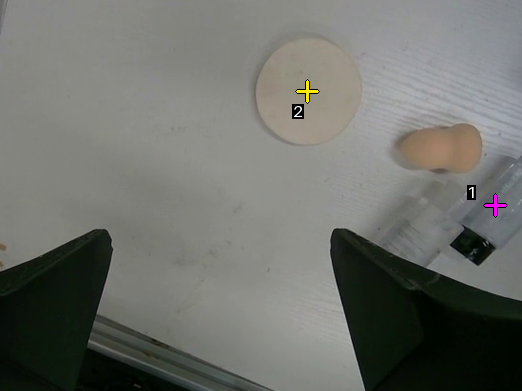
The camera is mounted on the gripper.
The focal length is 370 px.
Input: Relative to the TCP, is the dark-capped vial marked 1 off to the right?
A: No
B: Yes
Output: B
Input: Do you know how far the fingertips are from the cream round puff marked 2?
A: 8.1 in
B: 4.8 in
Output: A
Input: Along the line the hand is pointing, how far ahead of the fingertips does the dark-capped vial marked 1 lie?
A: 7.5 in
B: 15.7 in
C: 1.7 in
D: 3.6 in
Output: D
